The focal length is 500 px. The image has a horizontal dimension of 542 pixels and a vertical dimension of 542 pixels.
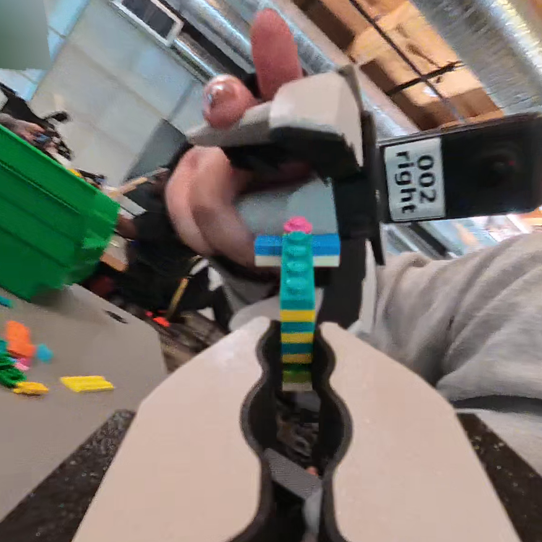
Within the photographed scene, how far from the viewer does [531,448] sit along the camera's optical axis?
0.795ft

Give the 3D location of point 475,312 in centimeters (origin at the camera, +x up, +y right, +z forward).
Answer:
(-3.4, 15.1, 35.8)

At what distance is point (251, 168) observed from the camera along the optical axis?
8.81 inches

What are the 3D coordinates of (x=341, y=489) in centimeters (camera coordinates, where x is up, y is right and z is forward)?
(-3.5, 1.1, 7.3)

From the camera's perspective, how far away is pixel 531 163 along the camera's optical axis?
0.238 meters

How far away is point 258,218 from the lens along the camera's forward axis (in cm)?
23.6

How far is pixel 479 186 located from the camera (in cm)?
25.3

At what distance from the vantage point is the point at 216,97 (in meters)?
0.185

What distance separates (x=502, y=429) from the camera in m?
0.266

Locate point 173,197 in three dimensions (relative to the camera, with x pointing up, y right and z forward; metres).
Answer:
(0.032, -0.046, 0.256)

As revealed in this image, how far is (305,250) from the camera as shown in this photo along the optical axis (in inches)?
5.09

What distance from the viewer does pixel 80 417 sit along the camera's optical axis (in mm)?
324
